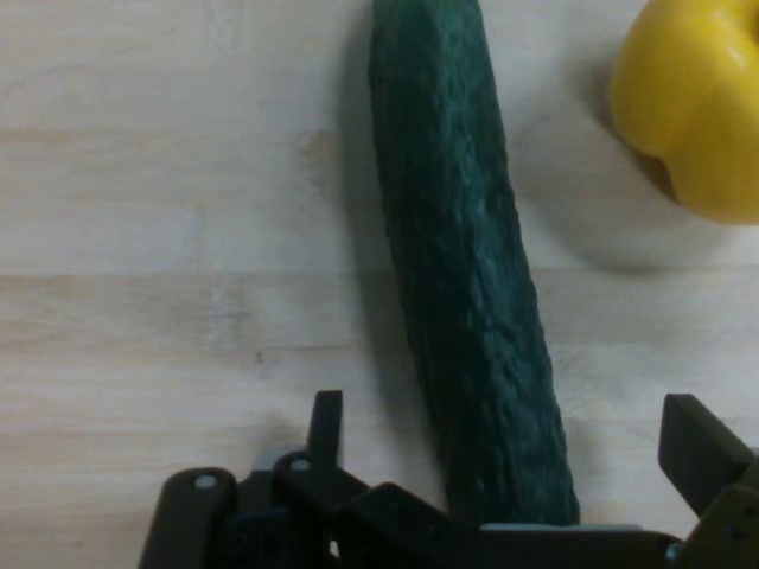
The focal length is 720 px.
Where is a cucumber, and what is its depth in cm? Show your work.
Pixel: (467, 289)
Opposite edges: (399, 276), (523, 252)
Span in pixels = sqrt((523 - 399)^2 + (276 - 252)^2) = 126 px
True span ≈ 3.6 cm
Depth = focal length * true span / span in pixels = 720 * 3.6 / 126 = 20.6 cm
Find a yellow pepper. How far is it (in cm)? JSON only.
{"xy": [686, 74], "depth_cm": 19.4}
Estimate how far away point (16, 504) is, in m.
0.21
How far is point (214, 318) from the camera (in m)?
0.23
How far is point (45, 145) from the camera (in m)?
0.23
